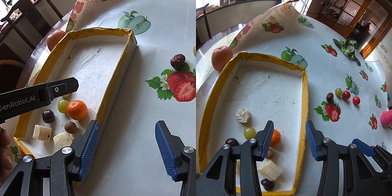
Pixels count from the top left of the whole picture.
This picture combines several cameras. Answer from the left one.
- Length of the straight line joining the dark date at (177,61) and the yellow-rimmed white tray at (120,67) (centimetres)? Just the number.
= 9.5
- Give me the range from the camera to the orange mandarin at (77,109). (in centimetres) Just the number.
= 22.9
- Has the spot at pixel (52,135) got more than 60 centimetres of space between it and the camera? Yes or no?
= No
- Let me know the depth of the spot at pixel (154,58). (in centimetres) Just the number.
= 23.4
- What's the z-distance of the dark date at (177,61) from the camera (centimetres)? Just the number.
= 19.1
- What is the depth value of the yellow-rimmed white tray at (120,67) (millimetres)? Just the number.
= 221
